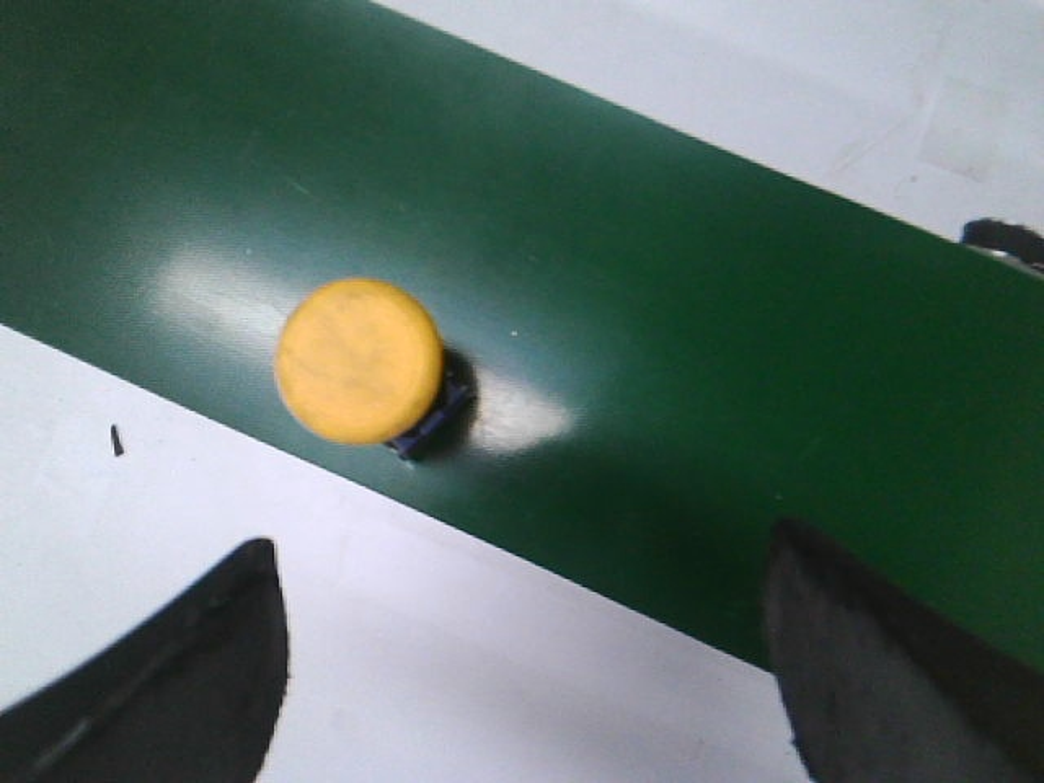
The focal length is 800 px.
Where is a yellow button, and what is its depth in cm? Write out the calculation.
Position in the image: (361, 346)
Edge pixels: (300, 421), (418, 304)
Apparent size = √((418 − 300)² + (421 − 304)²) = 166 px
Physical size ≈ 3.5 cm
Depth = focal length × physical size / apparent size = 800 × 3.5 / 166 = 16.9 cm
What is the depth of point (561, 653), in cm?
31.4
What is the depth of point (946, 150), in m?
0.332
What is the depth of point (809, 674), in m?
0.101
